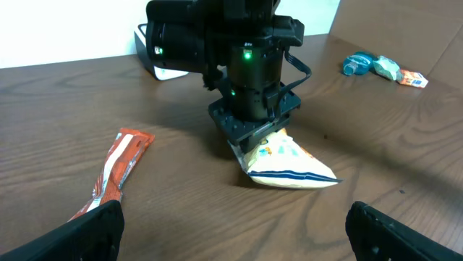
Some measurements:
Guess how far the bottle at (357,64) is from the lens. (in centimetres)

69.2 cm

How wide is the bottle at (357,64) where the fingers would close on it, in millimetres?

83 mm

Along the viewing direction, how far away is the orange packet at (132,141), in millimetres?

356 mm

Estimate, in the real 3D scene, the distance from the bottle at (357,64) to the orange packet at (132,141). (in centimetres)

65.6 cm

